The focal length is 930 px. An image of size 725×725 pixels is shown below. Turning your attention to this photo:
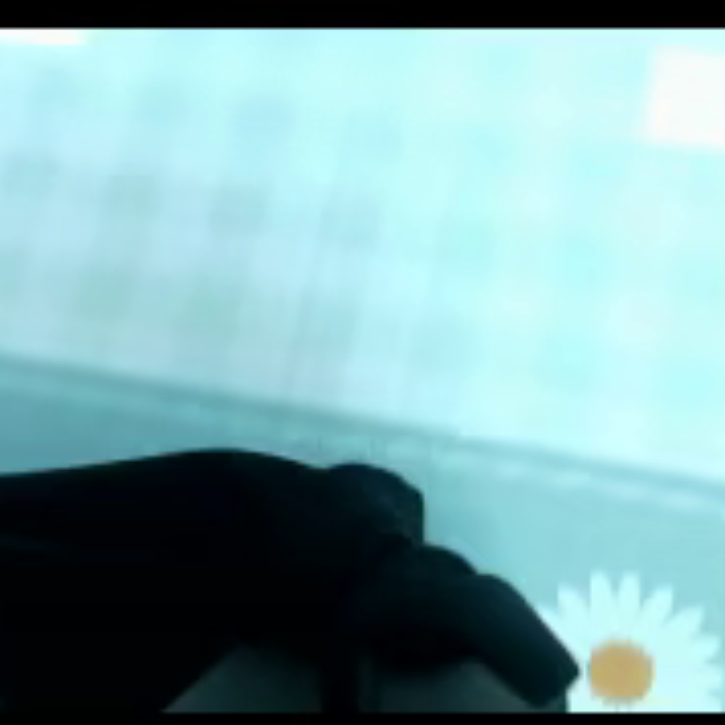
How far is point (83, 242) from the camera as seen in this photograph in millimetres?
642

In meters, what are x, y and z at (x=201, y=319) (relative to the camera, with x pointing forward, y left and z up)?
(0.623, 0.107, 0.028)

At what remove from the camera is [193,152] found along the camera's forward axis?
664mm

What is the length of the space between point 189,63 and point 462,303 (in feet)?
0.89

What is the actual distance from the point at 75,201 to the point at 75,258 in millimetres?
43

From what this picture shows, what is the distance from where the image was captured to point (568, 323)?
2.001ft

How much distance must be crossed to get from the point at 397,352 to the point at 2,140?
1.055 ft

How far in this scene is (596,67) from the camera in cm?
67.5

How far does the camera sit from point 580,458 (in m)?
0.58

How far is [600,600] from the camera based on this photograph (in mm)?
553

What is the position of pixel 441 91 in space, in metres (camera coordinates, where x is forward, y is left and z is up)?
(0.673, -0.056, 0.190)

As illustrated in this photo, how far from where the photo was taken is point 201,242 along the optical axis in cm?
64.1

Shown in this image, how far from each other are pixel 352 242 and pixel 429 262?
5.4 cm

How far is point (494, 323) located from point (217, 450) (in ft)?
0.65

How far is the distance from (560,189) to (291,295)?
19.5 cm

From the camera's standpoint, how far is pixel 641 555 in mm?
561

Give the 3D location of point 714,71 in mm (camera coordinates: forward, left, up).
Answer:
(668, -242, 200)

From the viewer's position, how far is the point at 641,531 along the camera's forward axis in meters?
0.56
